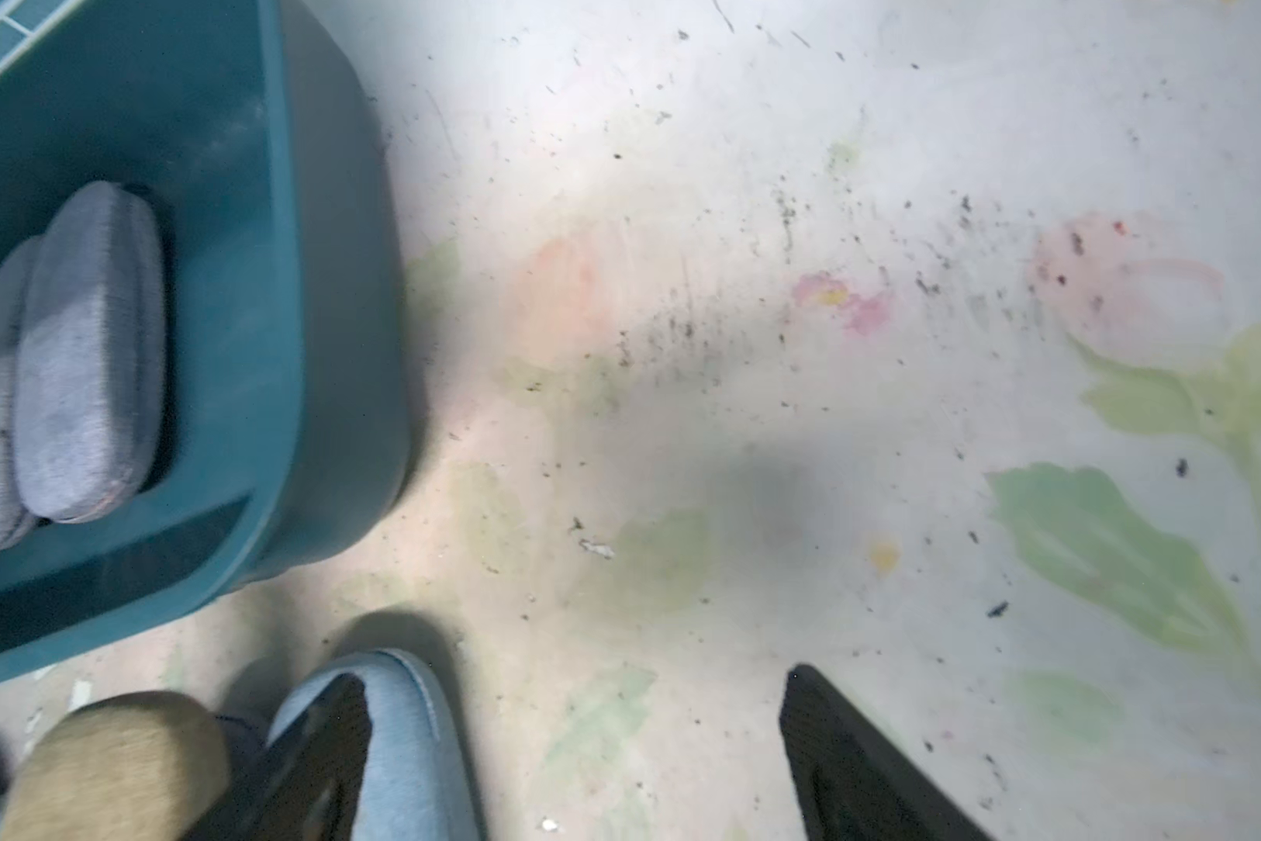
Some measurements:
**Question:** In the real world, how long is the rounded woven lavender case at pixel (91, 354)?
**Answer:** It comes to about 15.8 centimeters.

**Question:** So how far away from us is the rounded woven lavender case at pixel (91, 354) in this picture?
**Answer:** That's 23.1 centimeters.

